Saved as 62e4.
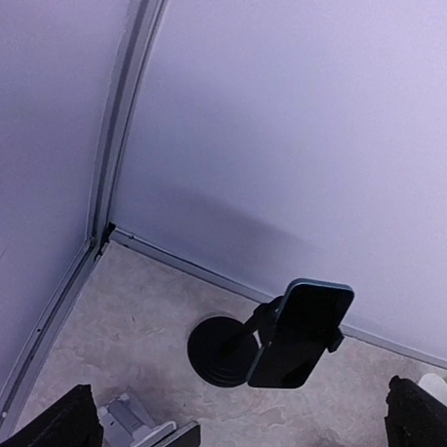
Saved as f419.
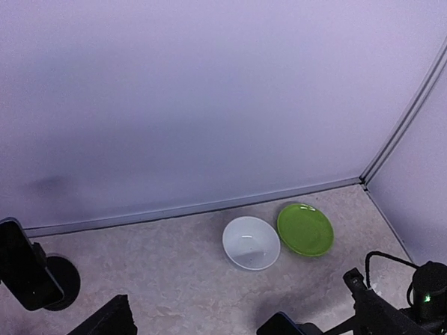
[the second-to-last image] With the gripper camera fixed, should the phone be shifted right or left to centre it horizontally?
left
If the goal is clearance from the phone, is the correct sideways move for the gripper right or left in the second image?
right
